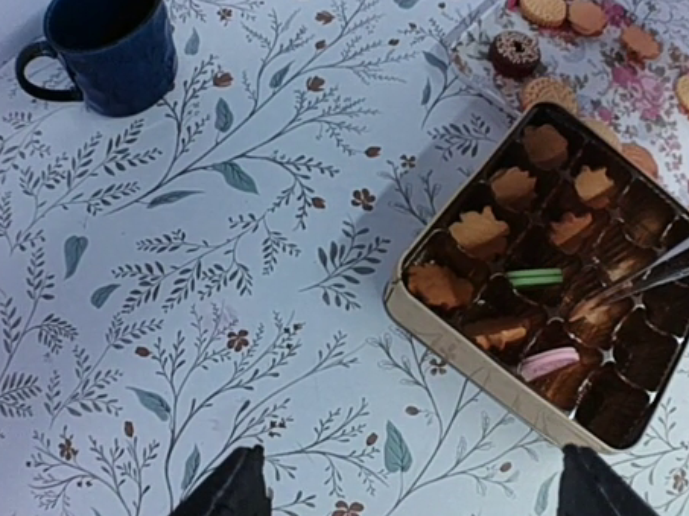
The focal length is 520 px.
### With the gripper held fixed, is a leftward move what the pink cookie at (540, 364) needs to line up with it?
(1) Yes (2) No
1

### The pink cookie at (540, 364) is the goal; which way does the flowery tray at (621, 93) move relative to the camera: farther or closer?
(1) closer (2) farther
1

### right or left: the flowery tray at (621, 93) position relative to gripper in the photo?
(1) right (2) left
1

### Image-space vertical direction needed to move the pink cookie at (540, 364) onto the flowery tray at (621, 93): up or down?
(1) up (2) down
1

